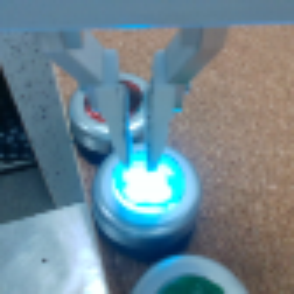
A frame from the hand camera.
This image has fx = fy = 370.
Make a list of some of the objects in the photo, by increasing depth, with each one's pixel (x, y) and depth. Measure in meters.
- glowing blue button: [141, 187], 0.217 m
- grey metal frame: [29, 75], 1.151 m

